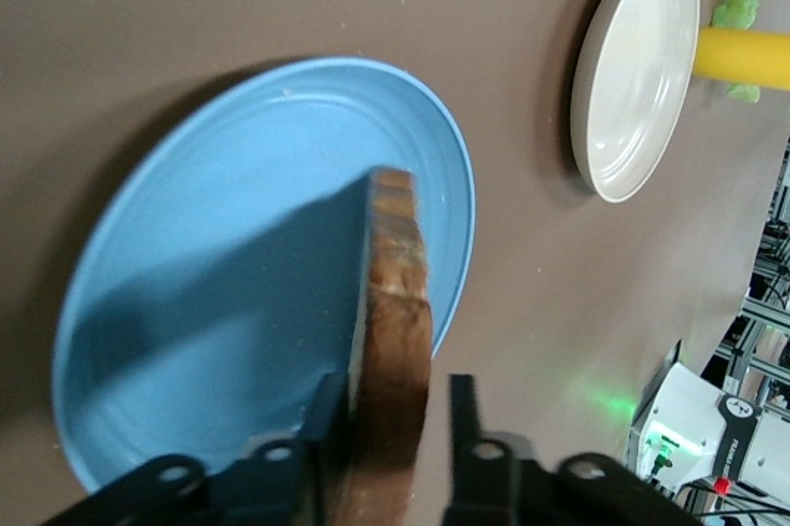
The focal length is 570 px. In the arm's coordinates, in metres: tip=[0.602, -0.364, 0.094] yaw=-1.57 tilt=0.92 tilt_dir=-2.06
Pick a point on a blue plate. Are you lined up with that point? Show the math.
Blue plate: pixel (210, 313)
Spot straight below the gripper: (227, 285)
Error right in the image ≈ -0.009 m
Error up in the image ≈ -0.008 m
Image right, in the arm's axes = (cos(yaw), sin(yaw)) = (cos(-1.57), sin(-1.57)) = (0.001, -1.000)
Image up, in the arm's axes = (-sin(yaw), cos(yaw)) = (1.000, 0.001)
Move = error right × image right + error up × image up = -0.009 × (0.001, -1.000) + (-0.008) × (1.000, 0.001) = (-0.008, 0.009) m
Target = tip + move = (0.602, -0.364) + (-0.008, 0.009) = (0.594, -0.355) m
Length of the move = √((-0.008)² + 0.009²) = 0.012 m
Lined up (within 0.02 m)? 0.012 < 0.02, so yes
